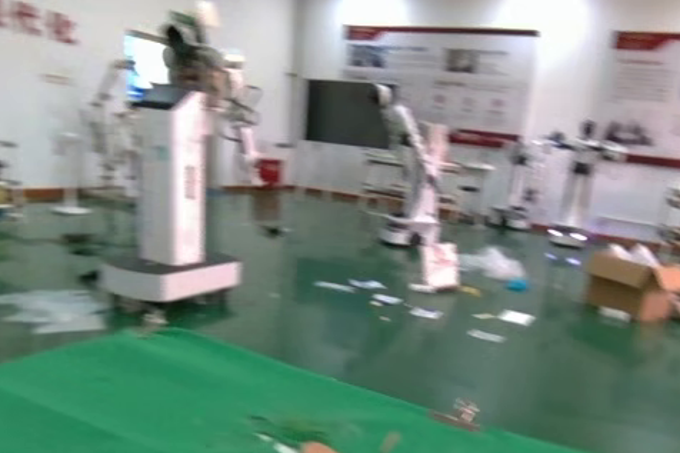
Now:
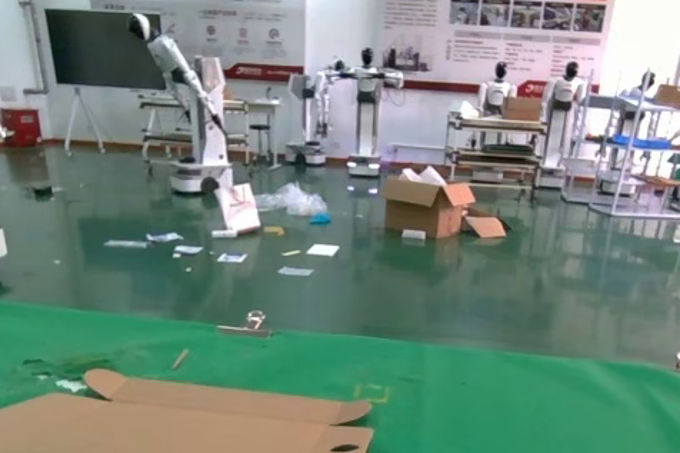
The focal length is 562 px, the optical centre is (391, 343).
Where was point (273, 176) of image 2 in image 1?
[475, 236]
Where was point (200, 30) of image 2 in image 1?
[430, 99]
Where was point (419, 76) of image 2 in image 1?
[640, 150]
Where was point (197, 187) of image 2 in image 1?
[403, 241]
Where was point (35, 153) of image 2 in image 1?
[273, 196]
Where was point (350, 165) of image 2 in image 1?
[553, 233]
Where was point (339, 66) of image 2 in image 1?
[558, 137]
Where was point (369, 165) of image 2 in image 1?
[572, 234]
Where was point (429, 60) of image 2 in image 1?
[653, 135]
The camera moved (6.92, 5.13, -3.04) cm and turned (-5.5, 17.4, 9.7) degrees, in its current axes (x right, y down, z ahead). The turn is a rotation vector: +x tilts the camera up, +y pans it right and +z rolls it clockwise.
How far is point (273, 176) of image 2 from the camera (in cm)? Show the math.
Match in image 1: (475, 236)
Lens distortion: small
With the camera's turn undone = (475, 236) rotated by (5.5, -17.4, -9.7) degrees = (279, 180)
Disparity in x = 279 - 273 = 6 px, too small to triangulate
Estimated depth ≈ 544.3 cm
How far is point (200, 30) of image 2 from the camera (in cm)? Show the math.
Match in image 1: (430, 99)
Lens distortion: small
With the camera's turn undone = (430, 99) rotated by (5.5, -17.4, -9.7) degrees = (204, 33)
Disparity in x = 204 - 200 = 4 px, too small to triangulate
Estimated depth ≈ 541.2 cm
